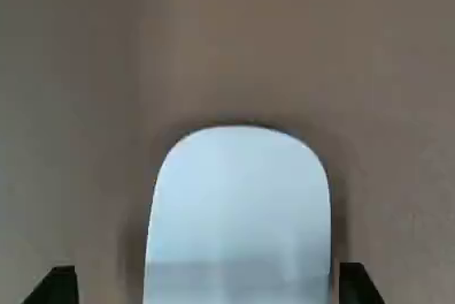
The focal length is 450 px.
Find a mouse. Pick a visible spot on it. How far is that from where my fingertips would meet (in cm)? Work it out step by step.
Where the fingertips would meet: at (212, 268), depth ≈ 15.6 cm
Mouse: at (237, 268), depth ≈ 13.6 cm
Ahead = object depth - fingertip depth = 13.6 - 15.6 = -2.0 cm
Right of the fingertips ≈ 0.9 cm
Down from the fingertips ≈ -0.7 cm
Distance = sqrt(ahead^2 + right^2 + down^2) = sqrt((-2.0)^2 + 0.9^2 + (-0.7)^2) = 2.3 cm
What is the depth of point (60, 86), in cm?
15.6
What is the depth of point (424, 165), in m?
0.15
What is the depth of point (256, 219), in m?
0.14
